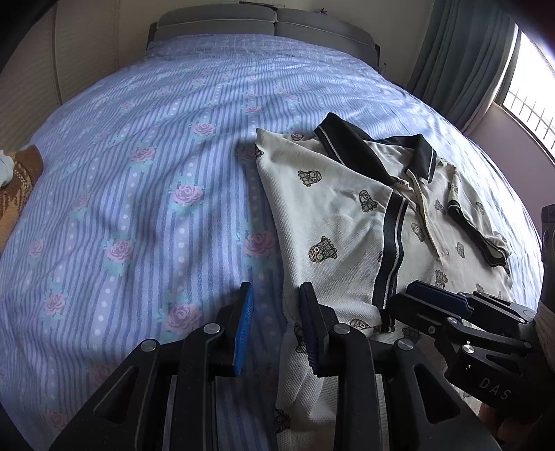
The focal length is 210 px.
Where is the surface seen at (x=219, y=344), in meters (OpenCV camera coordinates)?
(-0.021, 0.041, 0.072)

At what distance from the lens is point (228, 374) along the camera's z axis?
6.3cm

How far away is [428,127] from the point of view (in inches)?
14.93

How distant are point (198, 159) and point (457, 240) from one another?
276 mm

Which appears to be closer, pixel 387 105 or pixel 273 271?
pixel 273 271

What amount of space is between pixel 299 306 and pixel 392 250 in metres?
0.086

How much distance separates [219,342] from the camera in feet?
0.237

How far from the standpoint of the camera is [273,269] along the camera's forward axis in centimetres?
12.7

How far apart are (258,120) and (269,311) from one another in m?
0.193

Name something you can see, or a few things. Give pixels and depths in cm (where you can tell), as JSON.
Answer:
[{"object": "grey headboard", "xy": [263, 20]}, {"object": "blue striped cover", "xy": [145, 194], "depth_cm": 13.9}, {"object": "curtained window", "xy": [527, 90]}]

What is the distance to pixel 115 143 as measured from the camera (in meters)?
0.169

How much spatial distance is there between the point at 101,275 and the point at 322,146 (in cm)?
21.7

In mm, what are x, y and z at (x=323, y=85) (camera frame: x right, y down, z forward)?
(102, -315, 358)

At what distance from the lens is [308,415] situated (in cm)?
7.5

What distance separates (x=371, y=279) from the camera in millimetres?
130

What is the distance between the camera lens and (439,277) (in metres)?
0.143

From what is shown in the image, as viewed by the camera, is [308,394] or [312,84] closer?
[308,394]
